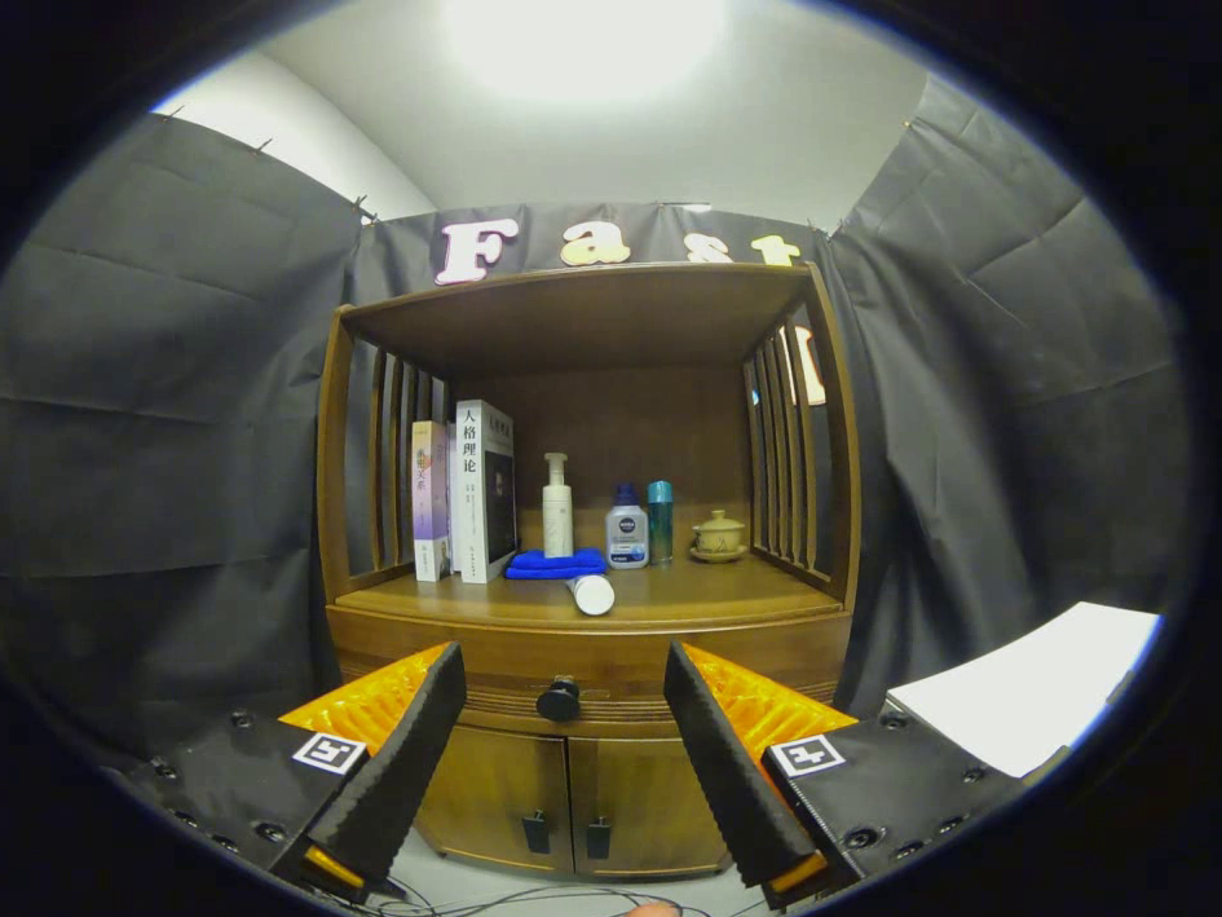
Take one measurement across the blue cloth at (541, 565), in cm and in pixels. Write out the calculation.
Actual span: about 15.3 cm
Opposite edges: (507, 567), (605, 562)
Apparent span = sqrt((605 - 507)^2 + (567 - 562)^2) = 98 px
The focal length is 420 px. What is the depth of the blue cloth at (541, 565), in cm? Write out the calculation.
Distance = focal length * actual span / apparent span = 420 * 15.3 / 98 = 65.6 cm
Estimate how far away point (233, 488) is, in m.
0.753
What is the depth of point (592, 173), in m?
1.887
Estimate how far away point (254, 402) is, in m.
0.836
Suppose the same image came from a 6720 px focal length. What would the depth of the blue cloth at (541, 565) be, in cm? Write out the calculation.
Distance = focal length * actual span / apparent span = 6720 * 15.3 / 98 = 1049.1 cm
